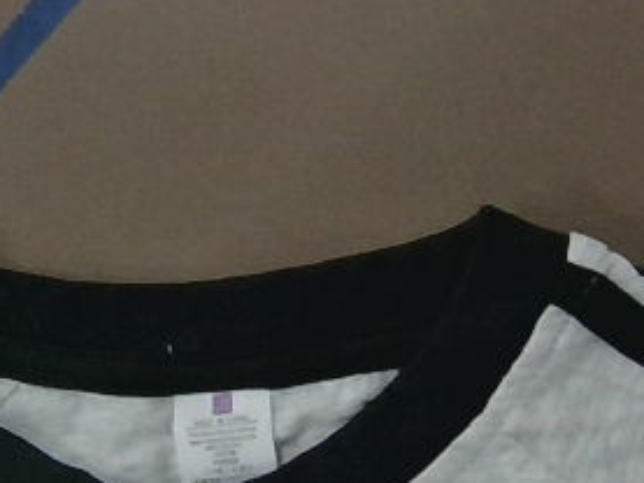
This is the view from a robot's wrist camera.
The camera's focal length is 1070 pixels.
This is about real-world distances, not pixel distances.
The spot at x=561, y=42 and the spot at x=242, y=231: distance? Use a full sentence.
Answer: The distance from the spot at x=561, y=42 to the spot at x=242, y=231 is 88 millimeters.
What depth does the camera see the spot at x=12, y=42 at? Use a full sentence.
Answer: The photo places the spot at x=12, y=42 at a depth of 282 millimeters.
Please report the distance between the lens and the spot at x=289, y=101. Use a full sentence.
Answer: From the viewpoint of this photo, the spot at x=289, y=101 is 268 millimeters away.
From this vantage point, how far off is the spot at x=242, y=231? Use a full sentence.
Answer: The camera is separated from the spot at x=242, y=231 by 270 millimeters.
